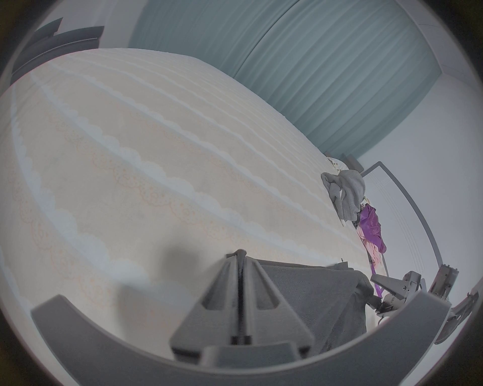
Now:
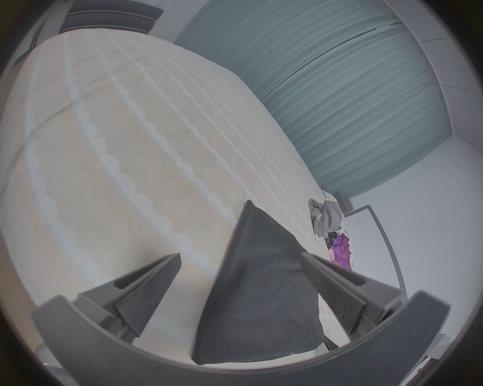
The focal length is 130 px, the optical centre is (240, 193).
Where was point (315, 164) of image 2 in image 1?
[314, 130]
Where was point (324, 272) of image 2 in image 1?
on the gripper
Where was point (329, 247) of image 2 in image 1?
[356, 225]
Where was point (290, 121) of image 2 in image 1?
[272, 90]
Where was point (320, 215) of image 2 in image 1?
[341, 192]
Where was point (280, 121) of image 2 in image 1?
[261, 93]
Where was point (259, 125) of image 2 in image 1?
[233, 97]
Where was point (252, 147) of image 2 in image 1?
[222, 124]
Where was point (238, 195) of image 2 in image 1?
[194, 229]
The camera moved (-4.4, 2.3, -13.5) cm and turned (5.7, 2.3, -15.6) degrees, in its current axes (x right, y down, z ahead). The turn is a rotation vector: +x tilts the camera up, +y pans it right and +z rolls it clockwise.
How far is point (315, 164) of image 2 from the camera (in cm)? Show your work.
Same point in image 1: (314, 130)
Lens distortion: too large to triangulate
Depth ≈ 144.3 cm
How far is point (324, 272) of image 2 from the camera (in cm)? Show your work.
Same point in image 1: it moves with the camera, so can't triangulate
Depth ≈ 6.1 cm
